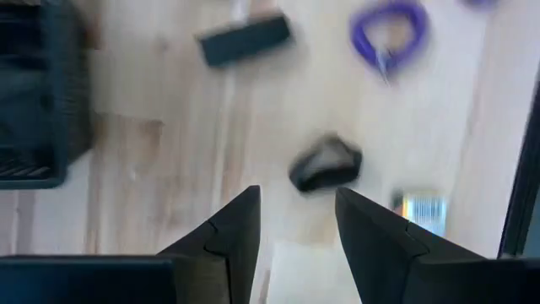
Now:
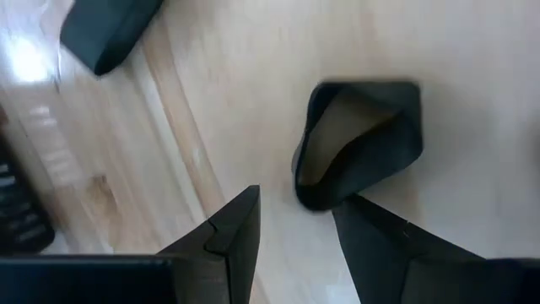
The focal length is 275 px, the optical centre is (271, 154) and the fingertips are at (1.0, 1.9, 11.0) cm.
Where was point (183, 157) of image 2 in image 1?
[228, 137]
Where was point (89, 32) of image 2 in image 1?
[225, 47]
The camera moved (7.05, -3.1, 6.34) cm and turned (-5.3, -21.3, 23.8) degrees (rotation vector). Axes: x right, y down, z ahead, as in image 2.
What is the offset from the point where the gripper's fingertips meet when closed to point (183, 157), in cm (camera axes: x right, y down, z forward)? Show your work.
Match in image 1: (228, 137)
Lens distortion: small
With the camera's turn undone = (228, 137) rotated by (5.3, 21.3, -23.8) degrees = (320, 109)
Parallax in x = 320 - 183 = 137 px
Pixels from centre = 320 - 271 = 49 px
Depth = (focal length * move right - pixels from centre * move ahead) / parallax = (275 * 7.05 - 49 * 6.34) / 137 = (1938.75 - 310.66) / 137 = 1628.09 / 137 = 11.9 cm
Right of the camera = (x - centre x) * depth / focal length = (183 - 271) * 11.9 / 275 = -3.8 cm
Down from the camera = (y - centre y) * depth / focal length = (157 - 154) * 11.9 / 275 = 0.1 cm
Offset = (right, down, depth) - fingertips = (-3.8, 0.1, 11.9) - (1.0, 1.9, 11.0) = (-4.8, -1.8, 0.9) cm
Between the fingers? maybe
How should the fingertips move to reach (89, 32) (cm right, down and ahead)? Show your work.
Match in image 1: (225, 47)
Lens distortion: small
With the camera's turn undone = (225, 47) rotated by (5.3, 21.3, -23.8) degrees = (280, 27)
Parallax in x = 280 - 89 = 191 px
Pixels from centre = 280 - 271 = 9 px
Depth = (focal length * move right - pixels from centre * move ahead) / parallax = (275 * 7.05 - 9 * 6.34) / 191 = (1938.75 - 57.06) / 191 = 1881.69 / 191 = 9.9 cm
Right of the camera = (x - centre x) * depth / focal length = (89 - 271) * 9.9 / 275 = -6.6 cm
Down from the camera = (y - centre y) * depth / focal length = (32 - 154) * 9.9 / 275 = -4.4 cm
Offset = (right, down, depth) - fingertips = (-6.6, -4.4, 9.9) - (1.0, 1.9, 11.0) = (-7.6, -6.3, -1.1) cm
Between the fingers? no
